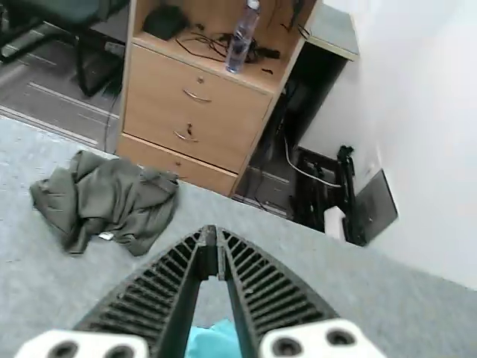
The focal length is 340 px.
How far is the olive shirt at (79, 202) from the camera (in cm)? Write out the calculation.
Real size ≈ 20.2 cm
Edges: (30, 191), (169, 222)
Size in pixels = √((169 − 30)² + (222 − 191)²) = 142 px
Distance = focal length × real size / size in pixels = 340 × 20.2 / 142 = 48.4 cm
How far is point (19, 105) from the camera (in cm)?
152.5
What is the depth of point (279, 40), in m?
1.270
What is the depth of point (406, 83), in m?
1.115
